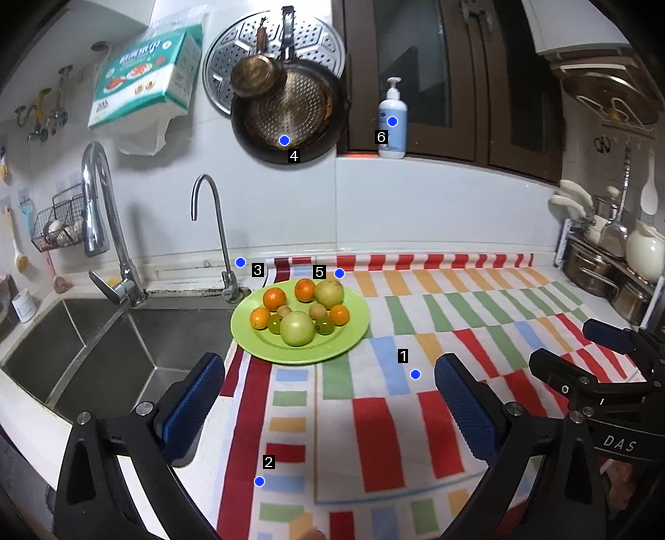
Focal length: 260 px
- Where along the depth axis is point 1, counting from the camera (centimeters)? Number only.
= 30.4
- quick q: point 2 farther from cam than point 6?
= Nope
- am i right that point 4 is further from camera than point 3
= Nope
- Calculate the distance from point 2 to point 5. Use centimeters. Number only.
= 44.3
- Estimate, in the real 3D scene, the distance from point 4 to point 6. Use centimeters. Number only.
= 22.8
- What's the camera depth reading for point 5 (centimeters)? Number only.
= 56.3
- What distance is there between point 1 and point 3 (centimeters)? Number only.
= 43.7
